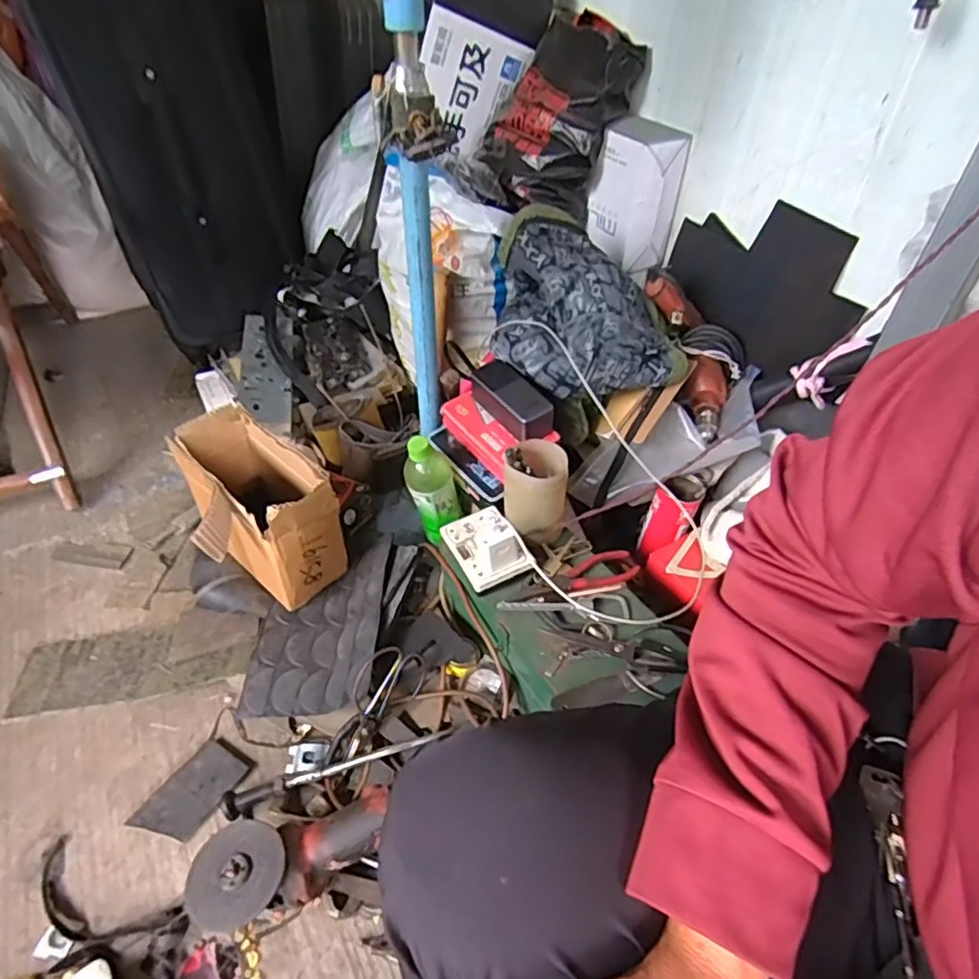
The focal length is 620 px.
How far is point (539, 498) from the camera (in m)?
0.772
